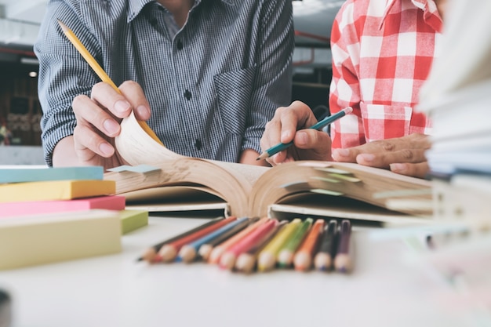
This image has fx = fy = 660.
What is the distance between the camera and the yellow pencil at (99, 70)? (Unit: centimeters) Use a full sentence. The yellow pencil at (99, 70) has a depth from the camera of 87 cm.
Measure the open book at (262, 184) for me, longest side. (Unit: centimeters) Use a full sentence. The real-world length of the open book at (262, 184) comes to approximately 34 cm.
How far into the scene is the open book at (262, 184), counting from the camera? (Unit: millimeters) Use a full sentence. The open book at (262, 184) lies at roughly 682 mm from the camera.
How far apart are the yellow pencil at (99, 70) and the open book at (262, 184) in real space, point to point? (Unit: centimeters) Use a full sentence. The distance of the yellow pencil at (99, 70) from the open book at (262, 184) is about 31 cm.
